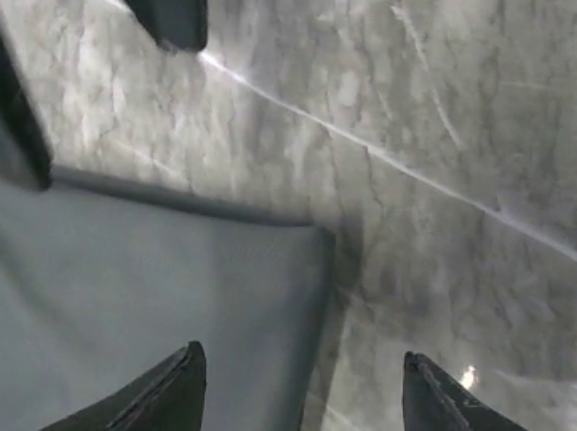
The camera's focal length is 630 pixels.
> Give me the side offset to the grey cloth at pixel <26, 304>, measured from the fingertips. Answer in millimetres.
left: 116 millimetres
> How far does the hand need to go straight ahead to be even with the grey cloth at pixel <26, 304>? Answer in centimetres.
about 7.2 centimetres
